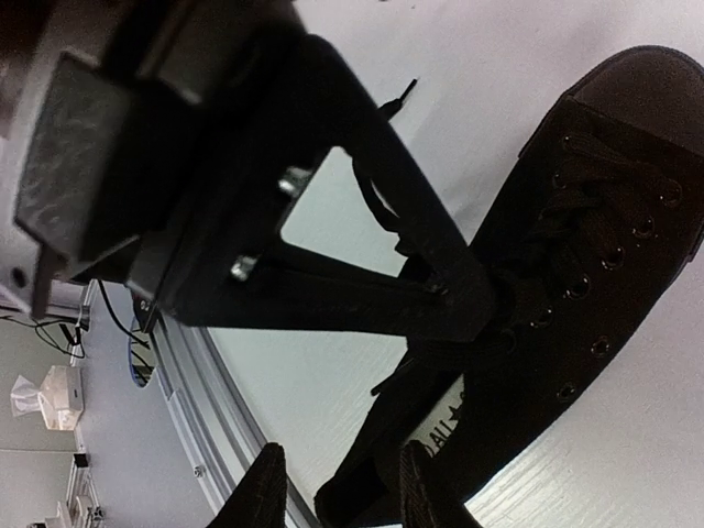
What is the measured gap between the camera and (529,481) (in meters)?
0.144

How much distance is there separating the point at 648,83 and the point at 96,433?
30.58 inches

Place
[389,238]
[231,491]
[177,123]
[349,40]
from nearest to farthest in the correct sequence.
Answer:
[177,123], [389,238], [231,491], [349,40]

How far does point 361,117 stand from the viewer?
6.7cm

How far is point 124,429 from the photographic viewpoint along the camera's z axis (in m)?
0.424

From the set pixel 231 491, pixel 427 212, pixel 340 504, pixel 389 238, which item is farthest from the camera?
pixel 231 491

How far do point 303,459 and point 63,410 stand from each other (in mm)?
623

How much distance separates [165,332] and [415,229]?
1.212 feet

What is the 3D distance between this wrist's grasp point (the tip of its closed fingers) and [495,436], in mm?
60

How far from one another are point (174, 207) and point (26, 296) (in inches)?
1.28

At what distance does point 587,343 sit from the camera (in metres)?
0.109

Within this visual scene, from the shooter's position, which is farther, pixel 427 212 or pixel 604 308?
pixel 604 308

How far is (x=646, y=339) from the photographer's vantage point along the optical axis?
12.6 centimetres

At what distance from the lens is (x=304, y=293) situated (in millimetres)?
86

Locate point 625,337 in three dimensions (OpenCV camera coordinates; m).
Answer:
(0.098, 0.025, 0.106)

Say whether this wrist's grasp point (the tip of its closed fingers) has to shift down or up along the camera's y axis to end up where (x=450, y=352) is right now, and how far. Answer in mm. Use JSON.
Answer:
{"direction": "up", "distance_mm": 23}

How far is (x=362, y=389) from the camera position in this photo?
217mm

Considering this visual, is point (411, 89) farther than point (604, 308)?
Yes

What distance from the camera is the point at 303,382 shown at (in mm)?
248

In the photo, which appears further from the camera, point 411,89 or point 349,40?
point 349,40

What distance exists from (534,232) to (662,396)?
97 millimetres

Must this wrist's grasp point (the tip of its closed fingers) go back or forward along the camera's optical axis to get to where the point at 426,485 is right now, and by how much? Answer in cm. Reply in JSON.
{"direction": "back", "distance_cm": 2.5}

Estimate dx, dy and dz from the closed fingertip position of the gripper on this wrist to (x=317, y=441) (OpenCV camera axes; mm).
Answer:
(-20, 65, 137)

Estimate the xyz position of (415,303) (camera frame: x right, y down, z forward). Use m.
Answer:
(0.017, 0.009, 0.091)

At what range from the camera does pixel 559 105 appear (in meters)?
0.138

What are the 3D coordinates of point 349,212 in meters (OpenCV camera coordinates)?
(0.003, -0.034, 0.249)
